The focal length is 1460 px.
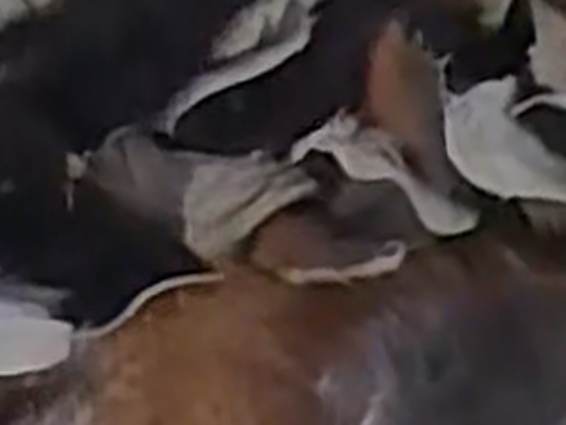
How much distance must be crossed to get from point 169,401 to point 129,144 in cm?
10.5

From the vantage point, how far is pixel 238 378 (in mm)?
491

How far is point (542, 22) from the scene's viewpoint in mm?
561

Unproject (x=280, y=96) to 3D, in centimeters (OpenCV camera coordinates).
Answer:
(-0.1, -4.3, 54.0)

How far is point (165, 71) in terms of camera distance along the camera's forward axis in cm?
54.3

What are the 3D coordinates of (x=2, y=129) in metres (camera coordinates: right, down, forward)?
(-0.102, -0.031, 0.538)

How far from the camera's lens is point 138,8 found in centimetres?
58.5

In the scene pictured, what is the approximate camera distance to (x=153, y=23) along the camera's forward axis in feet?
1.883

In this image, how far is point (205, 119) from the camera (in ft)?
1.787

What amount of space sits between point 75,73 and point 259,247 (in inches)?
3.80

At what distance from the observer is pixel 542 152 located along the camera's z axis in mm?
532

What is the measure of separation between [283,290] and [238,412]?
70 mm

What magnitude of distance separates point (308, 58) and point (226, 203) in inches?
2.50

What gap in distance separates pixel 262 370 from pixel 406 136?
4.16 inches

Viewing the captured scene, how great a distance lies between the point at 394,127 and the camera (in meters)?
0.530

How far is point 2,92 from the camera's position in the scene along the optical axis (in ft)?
1.795

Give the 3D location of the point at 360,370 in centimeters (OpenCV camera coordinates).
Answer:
(2.3, 4.6, 43.2)

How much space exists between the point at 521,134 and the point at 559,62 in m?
0.045
